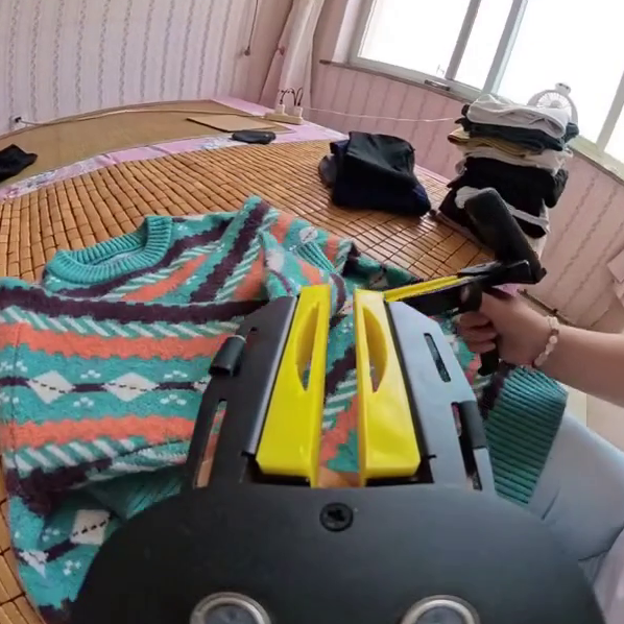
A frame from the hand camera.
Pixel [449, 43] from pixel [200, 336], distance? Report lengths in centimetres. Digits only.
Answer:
218.7
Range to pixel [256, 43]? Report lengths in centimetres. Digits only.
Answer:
152.6
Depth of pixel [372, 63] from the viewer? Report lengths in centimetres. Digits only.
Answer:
154.8
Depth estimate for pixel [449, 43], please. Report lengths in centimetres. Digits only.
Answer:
123.4
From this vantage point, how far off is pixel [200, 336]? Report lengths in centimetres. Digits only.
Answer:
28.7
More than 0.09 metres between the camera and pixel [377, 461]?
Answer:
No.
